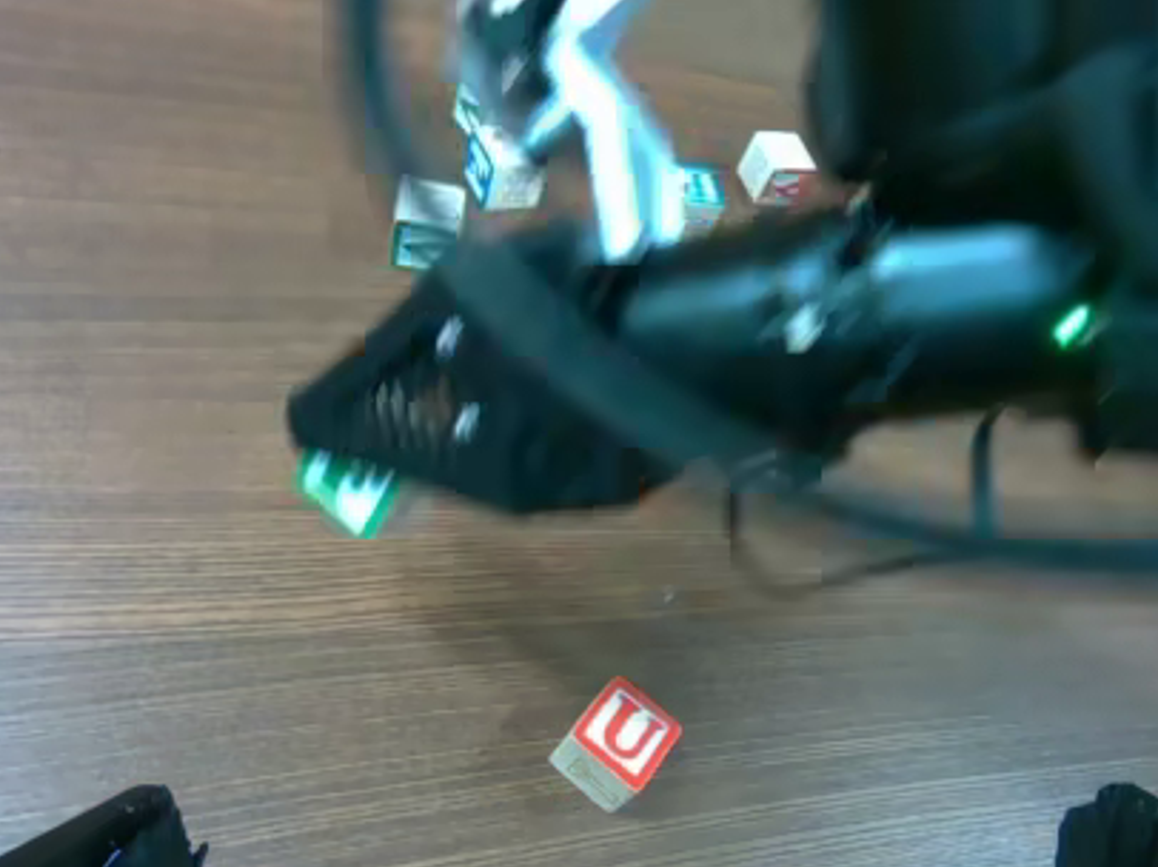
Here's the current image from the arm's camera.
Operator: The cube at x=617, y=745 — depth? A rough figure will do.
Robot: 0.31 m
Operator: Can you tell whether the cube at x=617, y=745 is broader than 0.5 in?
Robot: Yes
